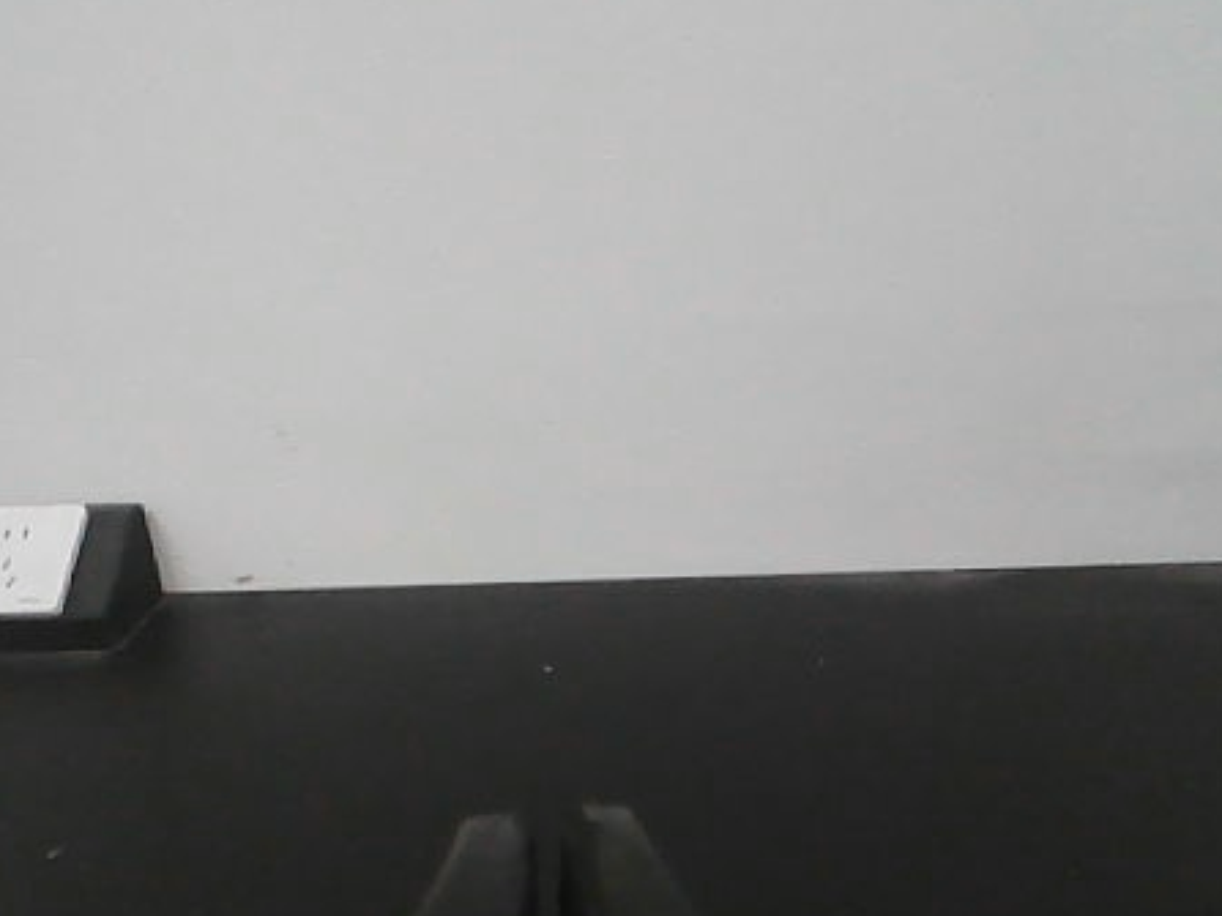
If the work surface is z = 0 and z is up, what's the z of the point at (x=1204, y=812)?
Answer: 0.0 cm
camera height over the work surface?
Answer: 37.3 cm
